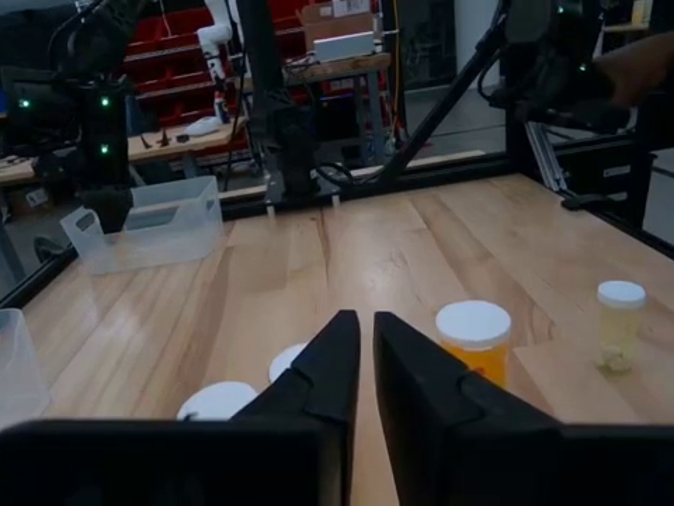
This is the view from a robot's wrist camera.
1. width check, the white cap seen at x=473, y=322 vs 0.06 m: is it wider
nope
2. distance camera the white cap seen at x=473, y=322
about 0.287 m
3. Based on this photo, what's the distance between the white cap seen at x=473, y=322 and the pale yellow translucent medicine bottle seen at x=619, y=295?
about 0.102 m
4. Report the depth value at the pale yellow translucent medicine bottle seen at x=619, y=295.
about 0.297 m
